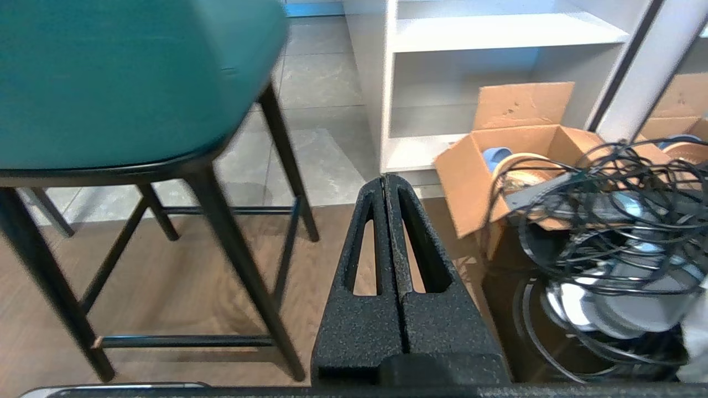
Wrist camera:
Looking through the camera, the spot at pixel (x=669, y=131) is about 39.7 inches away.
The scene depth at the spot at pixel (x=22, y=325) is 31.7 inches.
Out of the spot at pixel (x=660, y=29) and the spot at pixel (x=365, y=41), the one further from the camera is the spot at pixel (x=365, y=41).
The spot at pixel (x=543, y=333) has a depth from the camera of 22.4 inches.
The estimated depth of the spot at pixel (x=422, y=127) from the camera is 45.5 inches.
The z-distance from the camera to the spot at pixel (x=86, y=189) is 44.6 inches.
